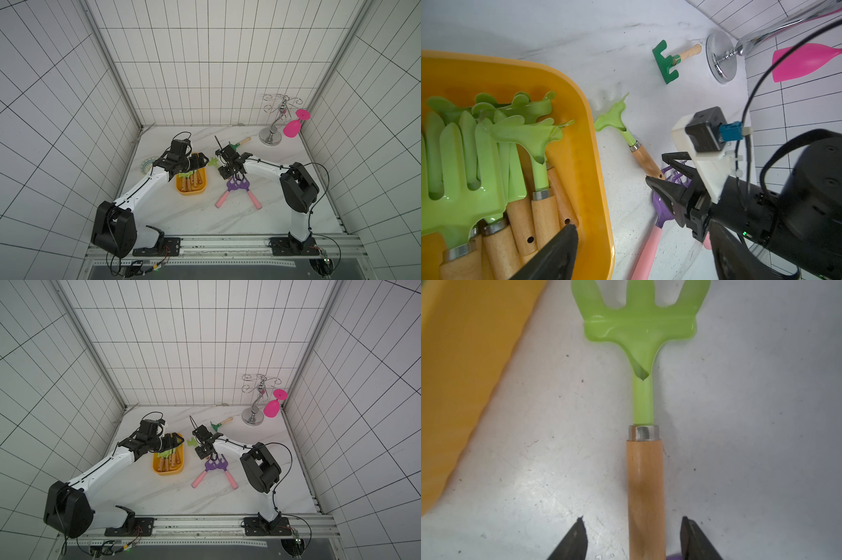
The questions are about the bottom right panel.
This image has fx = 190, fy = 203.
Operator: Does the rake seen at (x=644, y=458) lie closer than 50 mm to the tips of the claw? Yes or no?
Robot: Yes
